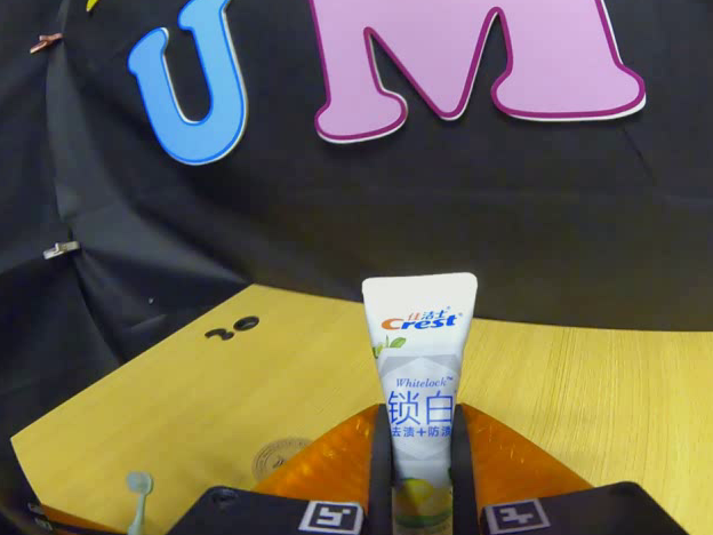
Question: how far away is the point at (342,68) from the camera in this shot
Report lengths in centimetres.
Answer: 35.5 centimeters.

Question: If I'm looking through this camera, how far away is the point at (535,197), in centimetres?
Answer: Approximately 35.5 centimeters.

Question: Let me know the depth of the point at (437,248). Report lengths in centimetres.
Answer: Estimated at 47.4 centimeters.

